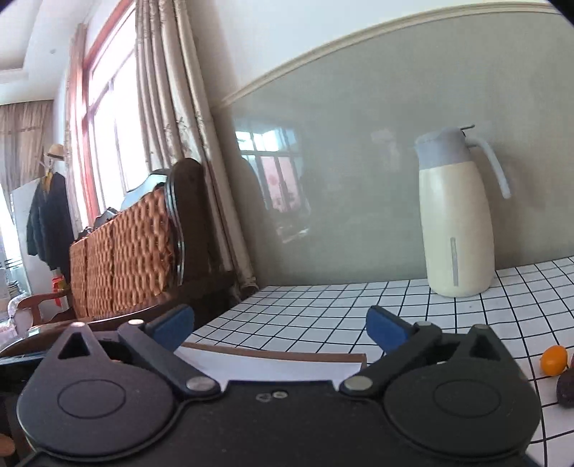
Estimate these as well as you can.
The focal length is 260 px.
Of the surface at (x=205, y=129) and the surface at (x=361, y=49), the one nearer the lens is the surface at (x=361, y=49).
Comparing the surface at (x=354, y=285) with the surface at (x=120, y=95), the object at greater depth is the surface at (x=120, y=95).
The camera is separated from the surface at (x=294, y=252) by 69.2 centimetres.
The 3D distance between the surface at (x=361, y=49) and the surface at (x=354, y=285) comes to 54.0 centimetres.
The surface at (x=297, y=232) lies at roughly 67.4 centimetres from the camera.
In camera coordinates, the surface at (x=86, y=143) has a depth of 156.2 centimetres.
The Euclidean distance from the surface at (x=86, y=143) to the surface at (x=294, y=252) measures 195.5 centimetres.
